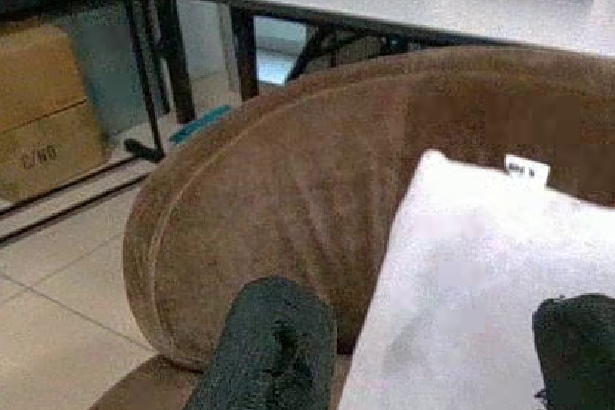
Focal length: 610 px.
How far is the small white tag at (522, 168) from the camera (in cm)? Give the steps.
True size ≈ 3.1 cm
Endpoints: (504, 162), (549, 177)
Size in the image = √((549 - 504)² + (177 - 162)²) = 47 px
Distance = focal length × true size / size in the image = 610 × 3.1 / 47 = 40.2 cm
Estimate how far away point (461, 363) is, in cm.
32.7
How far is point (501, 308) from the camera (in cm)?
32.1
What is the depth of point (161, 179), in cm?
66.4
